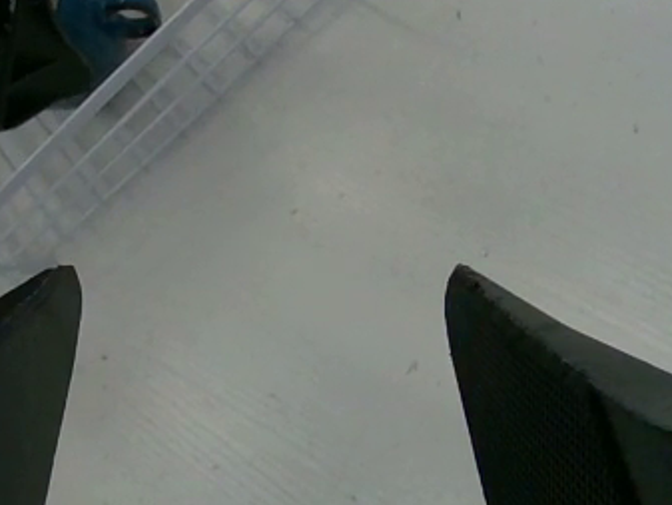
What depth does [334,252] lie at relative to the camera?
1.345ft

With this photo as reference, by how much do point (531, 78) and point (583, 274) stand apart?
10.1 cm

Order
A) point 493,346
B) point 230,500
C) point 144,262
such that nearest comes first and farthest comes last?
1. point 493,346
2. point 230,500
3. point 144,262

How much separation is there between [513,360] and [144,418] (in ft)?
1.128

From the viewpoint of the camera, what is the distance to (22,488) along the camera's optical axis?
0.114 meters

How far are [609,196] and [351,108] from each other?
136 millimetres

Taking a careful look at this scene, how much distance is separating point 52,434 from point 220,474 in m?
0.288

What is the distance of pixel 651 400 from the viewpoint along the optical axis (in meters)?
0.086

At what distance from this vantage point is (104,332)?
436 millimetres

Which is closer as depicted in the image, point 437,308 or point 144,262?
point 437,308

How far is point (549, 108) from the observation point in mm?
395

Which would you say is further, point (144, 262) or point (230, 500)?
point (144, 262)

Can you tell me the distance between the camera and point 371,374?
0.396 m

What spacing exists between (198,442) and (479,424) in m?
0.307

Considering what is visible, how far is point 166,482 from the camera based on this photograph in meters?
0.413

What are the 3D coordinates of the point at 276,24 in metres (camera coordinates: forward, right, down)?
(0.441, -0.034, -0.131)

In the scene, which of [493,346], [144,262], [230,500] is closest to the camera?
[493,346]

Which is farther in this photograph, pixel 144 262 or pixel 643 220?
pixel 144 262

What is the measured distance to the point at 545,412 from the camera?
0.099 meters

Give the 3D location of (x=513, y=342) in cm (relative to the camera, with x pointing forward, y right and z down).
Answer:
(11.0, 2.4, 1.2)

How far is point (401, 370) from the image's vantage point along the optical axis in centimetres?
39.3

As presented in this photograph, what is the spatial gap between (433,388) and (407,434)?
0.082ft

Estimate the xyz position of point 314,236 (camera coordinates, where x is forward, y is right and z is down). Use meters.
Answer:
(0.415, -0.012, -0.009)
